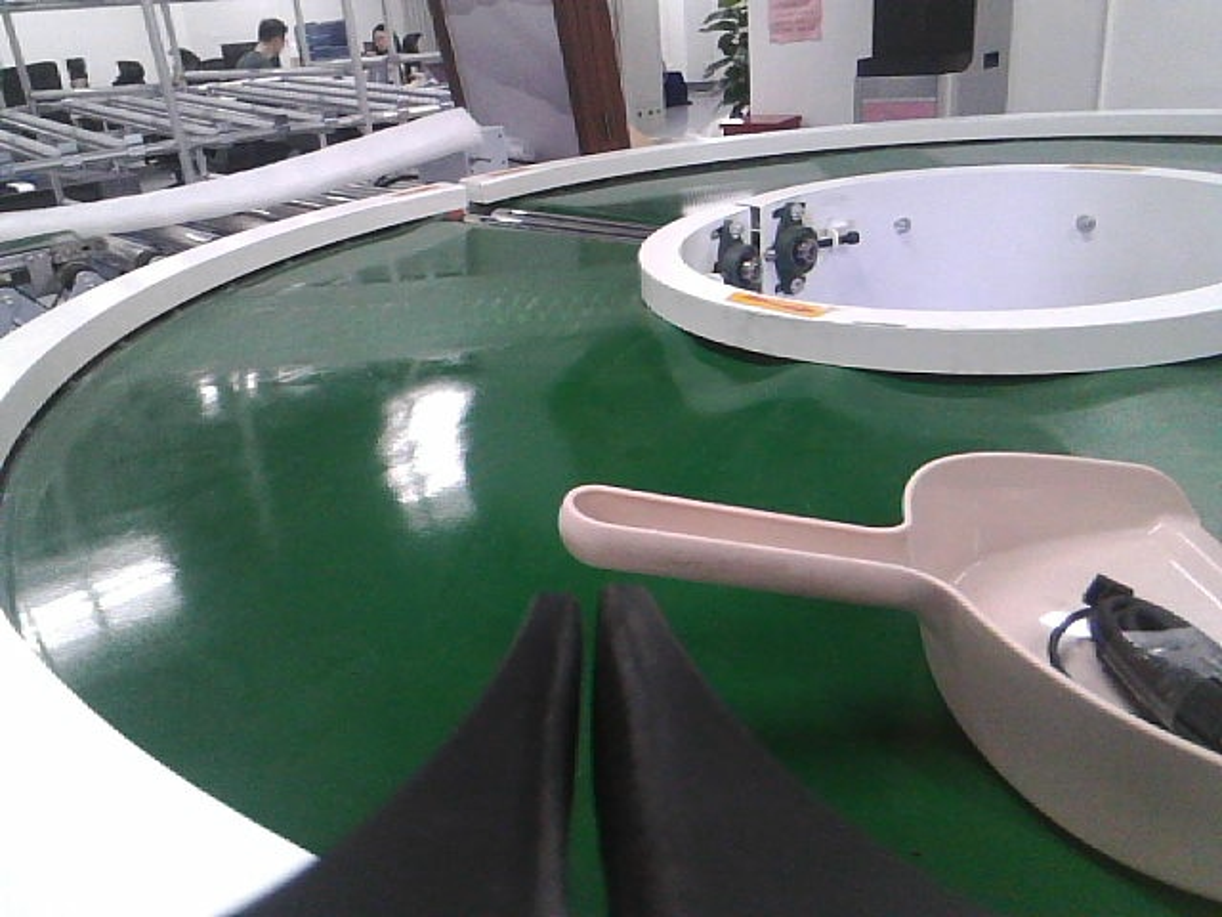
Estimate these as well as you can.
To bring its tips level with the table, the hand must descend 0.166 metres.
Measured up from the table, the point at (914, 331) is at 0.035 metres.
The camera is 0.239 metres above the table.
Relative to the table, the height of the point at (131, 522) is 0.000 metres.
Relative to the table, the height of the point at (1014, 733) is 0.029 metres.
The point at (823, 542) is 0.068 metres above the table.
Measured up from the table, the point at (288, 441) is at 0.000 metres.
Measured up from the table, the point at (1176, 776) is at 0.046 metres.
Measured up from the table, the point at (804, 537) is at 0.070 metres.
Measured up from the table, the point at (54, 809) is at 0.041 metres.
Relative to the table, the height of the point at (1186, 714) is 0.016 metres.
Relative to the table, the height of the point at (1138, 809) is 0.027 metres.
